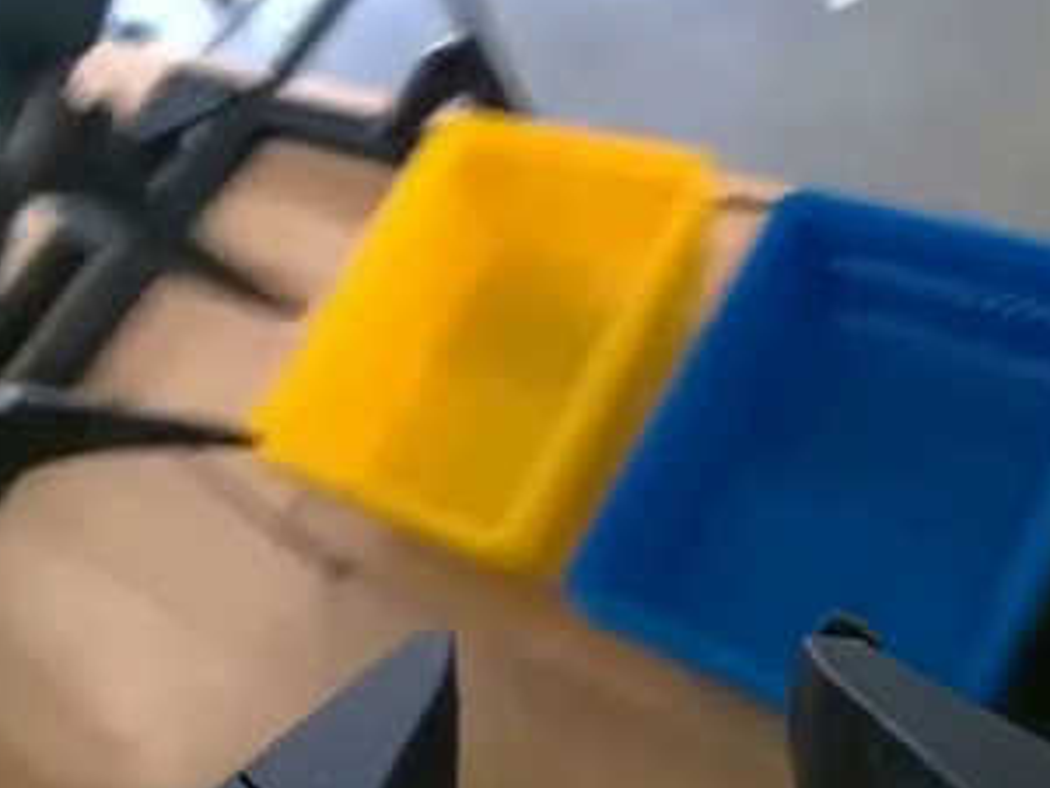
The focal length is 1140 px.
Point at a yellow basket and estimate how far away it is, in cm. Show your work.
Pixel: (470, 386)
Edge pixels: (390, 519), (606, 139)
Apparent span = √((606 - 390)² + (519 - 139)²) = 437 px
True span ≈ 17.5 cm
Distance = focal length × true span / apparent span = 1140 × 17.5 / 437 = 45.7 cm
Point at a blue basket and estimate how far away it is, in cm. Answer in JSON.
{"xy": [848, 481], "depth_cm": 42.2}
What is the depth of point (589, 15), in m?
2.01
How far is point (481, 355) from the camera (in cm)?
50.0
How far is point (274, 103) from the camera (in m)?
0.64
